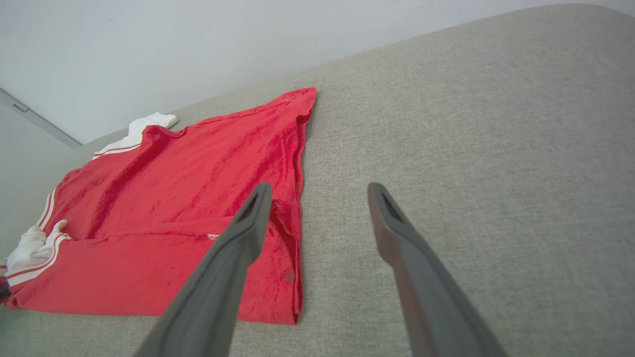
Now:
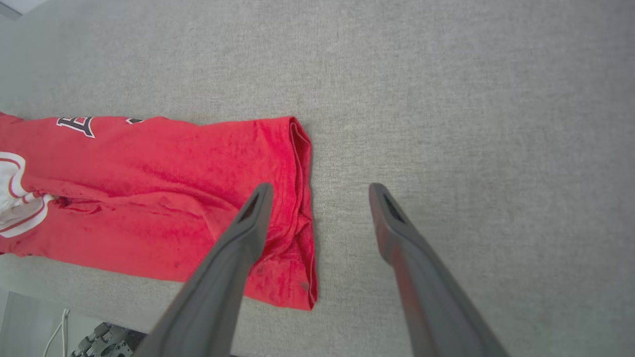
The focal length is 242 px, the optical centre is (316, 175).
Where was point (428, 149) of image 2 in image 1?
[485, 299]
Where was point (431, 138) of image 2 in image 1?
[484, 284]
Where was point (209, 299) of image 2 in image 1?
on the gripper
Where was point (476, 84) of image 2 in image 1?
[519, 217]
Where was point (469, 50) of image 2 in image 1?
[499, 181]
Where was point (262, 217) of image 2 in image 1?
on the gripper
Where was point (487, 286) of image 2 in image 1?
out of view
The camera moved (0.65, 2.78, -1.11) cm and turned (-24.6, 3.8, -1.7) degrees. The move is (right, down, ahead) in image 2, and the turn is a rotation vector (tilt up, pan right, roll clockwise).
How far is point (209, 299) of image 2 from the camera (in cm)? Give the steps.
Match in image 1: it moves with the camera, so can't triangulate
Depth by eye ~ 5.8 cm
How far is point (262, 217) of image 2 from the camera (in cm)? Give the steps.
Match in image 1: it moves with the camera, so can't triangulate
Depth by eye ~ 8.8 cm
